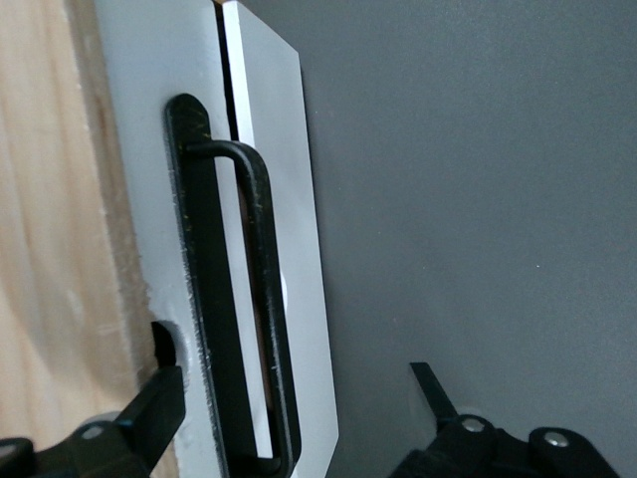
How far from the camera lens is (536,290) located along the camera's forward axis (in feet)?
0.95

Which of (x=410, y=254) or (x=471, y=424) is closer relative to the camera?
(x=471, y=424)

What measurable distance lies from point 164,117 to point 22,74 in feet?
0.15

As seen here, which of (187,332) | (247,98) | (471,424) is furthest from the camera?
(247,98)

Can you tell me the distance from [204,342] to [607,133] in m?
0.29

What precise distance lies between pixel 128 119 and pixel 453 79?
23.0 centimetres

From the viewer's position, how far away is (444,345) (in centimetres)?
31.6

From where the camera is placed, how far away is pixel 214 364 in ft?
0.58

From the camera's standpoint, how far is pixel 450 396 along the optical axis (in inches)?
12.72

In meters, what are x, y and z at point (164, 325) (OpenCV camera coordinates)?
(-0.060, 0.032, 0.148)

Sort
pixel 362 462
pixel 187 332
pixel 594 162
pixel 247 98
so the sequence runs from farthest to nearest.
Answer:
pixel 362 462
pixel 594 162
pixel 247 98
pixel 187 332

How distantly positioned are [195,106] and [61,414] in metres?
0.14

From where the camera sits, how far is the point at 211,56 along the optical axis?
19.2cm

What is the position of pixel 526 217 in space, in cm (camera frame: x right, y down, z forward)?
(15.1, -1.9, 28.3)

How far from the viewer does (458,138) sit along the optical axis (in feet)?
0.93

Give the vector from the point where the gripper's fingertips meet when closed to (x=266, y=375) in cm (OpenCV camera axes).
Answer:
(-1.5, -0.1, 1.3)

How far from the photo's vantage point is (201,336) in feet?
0.56

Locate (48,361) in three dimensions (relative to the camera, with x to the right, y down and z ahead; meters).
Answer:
(-0.102, 0.044, 0.143)

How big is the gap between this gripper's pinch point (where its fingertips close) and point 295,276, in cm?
10.4

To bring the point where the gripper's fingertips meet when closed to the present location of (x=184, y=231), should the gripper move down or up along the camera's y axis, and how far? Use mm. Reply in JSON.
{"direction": "up", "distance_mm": 67}

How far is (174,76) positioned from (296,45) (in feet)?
0.55

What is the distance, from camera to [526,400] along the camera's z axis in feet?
1.01

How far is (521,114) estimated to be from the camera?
271 mm

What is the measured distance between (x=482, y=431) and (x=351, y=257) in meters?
0.23

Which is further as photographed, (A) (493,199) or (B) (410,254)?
(B) (410,254)

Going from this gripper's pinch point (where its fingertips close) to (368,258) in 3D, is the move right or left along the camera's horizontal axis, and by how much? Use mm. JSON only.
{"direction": "right", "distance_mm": 49}

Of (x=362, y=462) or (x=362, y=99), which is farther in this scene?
(x=362, y=462)
